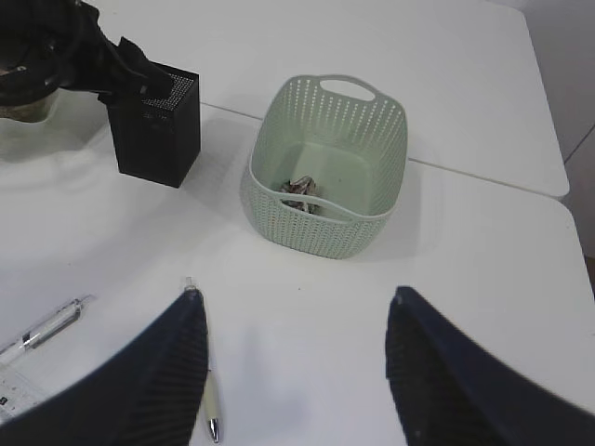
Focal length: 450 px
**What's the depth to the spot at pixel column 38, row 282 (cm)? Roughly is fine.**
around 42 cm

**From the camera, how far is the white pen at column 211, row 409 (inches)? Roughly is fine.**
around 14 in

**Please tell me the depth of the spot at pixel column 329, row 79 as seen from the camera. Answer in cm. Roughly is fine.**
around 55 cm

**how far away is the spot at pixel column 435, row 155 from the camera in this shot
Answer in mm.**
around 628 mm

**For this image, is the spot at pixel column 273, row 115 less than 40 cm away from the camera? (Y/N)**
N

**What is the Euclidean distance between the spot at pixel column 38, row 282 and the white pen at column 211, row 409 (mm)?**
around 200 mm

